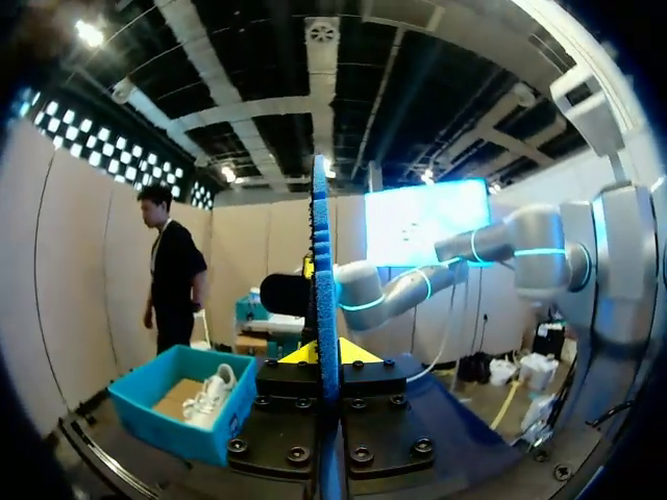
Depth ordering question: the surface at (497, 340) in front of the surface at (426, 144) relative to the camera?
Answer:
yes
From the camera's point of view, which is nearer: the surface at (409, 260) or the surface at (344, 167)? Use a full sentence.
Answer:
Of the surface at (409, 260) and the surface at (344, 167), the camera is closer to the surface at (409, 260).
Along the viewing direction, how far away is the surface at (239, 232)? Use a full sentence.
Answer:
In this image, the depth of the surface at (239, 232) is roughly 2.45 m.
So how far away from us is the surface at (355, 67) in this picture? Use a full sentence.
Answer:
The z-distance from the camera to the surface at (355, 67) is 2.74 m.
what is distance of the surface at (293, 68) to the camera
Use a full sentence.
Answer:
The z-distance from the camera to the surface at (293, 68) is 2.70 m.
